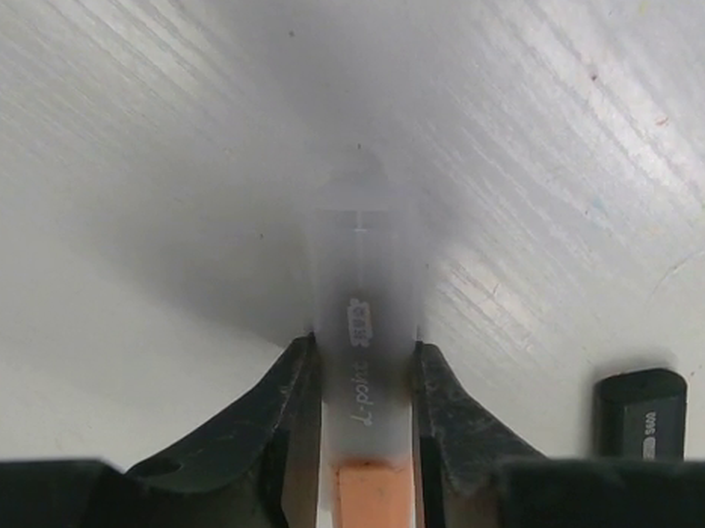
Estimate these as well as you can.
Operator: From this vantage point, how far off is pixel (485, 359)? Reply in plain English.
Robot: Pixel (485, 359) sits about 15.4 cm away.
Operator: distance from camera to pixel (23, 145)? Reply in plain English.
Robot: It's about 12.4 cm away.
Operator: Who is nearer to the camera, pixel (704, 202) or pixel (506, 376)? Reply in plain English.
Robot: Pixel (704, 202) is closer to the camera.
